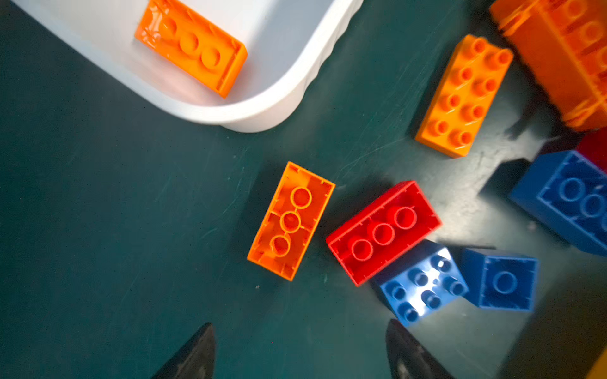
After swapping the upturned orange brick seen at x=291, y=220 with the red brick seen at x=383, y=231, is the red brick seen at x=383, y=231 on the right or left side of the upturned orange brick seen at x=291, y=220, as seen by the camera?
Answer: left
If the arm must stay on the far side of the upturned orange brick seen at x=291, y=220 from the red brick seen at x=383, y=231, which side of the upturned orange brick seen at x=291, y=220 should it be on, left or right?
Answer: left
